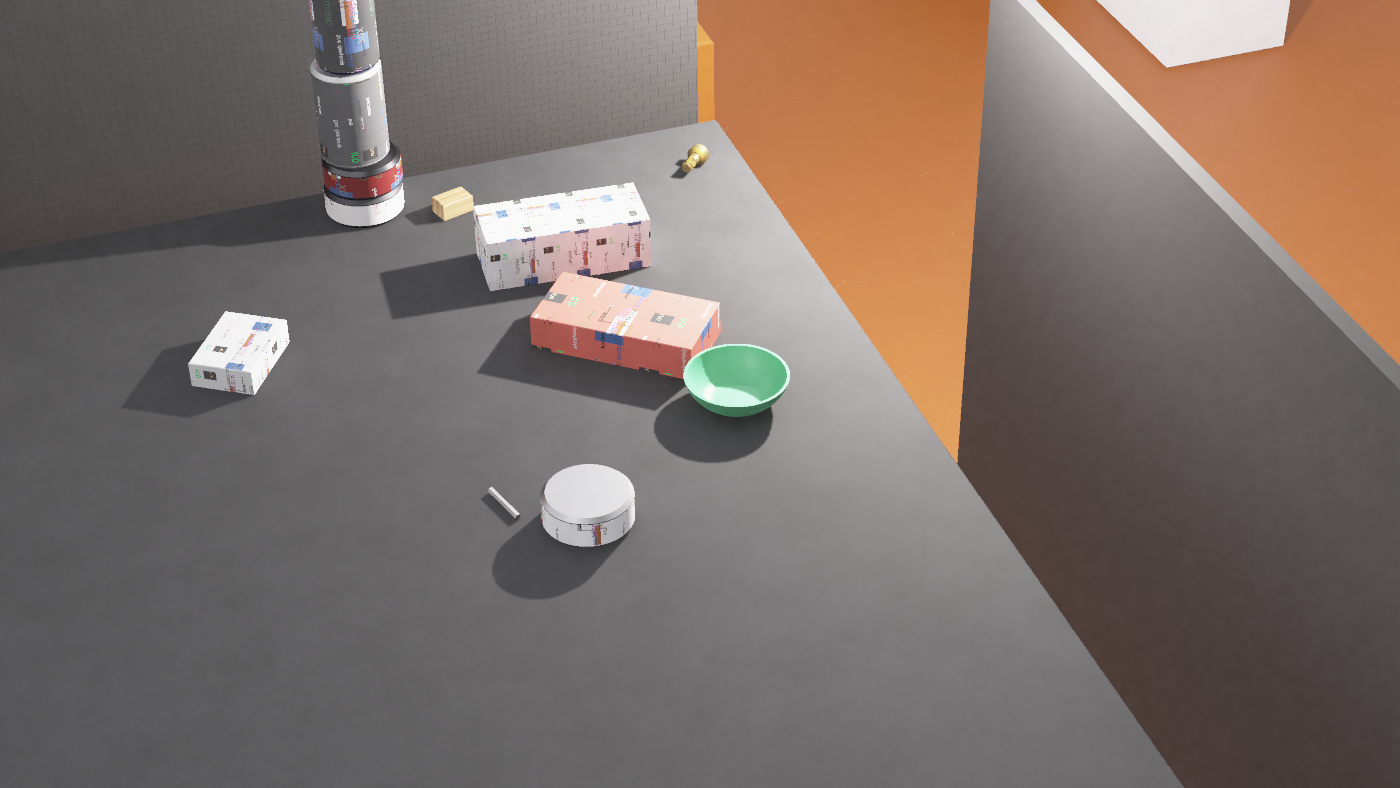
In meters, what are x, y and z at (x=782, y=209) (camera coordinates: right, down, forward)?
(0.130, -0.290, 3.710)

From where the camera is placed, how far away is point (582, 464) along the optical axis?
2162 mm

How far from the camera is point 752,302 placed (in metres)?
2.428

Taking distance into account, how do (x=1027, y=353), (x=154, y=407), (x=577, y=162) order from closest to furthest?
(x=154, y=407)
(x=577, y=162)
(x=1027, y=353)

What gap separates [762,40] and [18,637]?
7.804 feet

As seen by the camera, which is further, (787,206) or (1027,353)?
(787,206)

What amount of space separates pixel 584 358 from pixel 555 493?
0.840ft

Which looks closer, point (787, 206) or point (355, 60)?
point (355, 60)

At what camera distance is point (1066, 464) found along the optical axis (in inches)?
111.84

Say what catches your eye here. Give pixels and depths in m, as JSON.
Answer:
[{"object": "block", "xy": [452, 203], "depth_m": 2.550}, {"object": "bolt", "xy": [695, 157], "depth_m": 2.627}]

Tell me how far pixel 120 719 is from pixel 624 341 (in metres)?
0.634

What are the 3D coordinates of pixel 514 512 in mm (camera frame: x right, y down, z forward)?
(-169, 108, 2153)

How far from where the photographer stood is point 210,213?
8.799ft

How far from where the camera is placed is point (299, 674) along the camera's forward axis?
199.4 centimetres

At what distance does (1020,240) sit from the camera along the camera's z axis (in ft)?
9.295

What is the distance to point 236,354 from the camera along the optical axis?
231.5 cm

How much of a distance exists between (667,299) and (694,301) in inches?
1.08

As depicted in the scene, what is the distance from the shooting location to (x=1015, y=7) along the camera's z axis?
106.66 inches
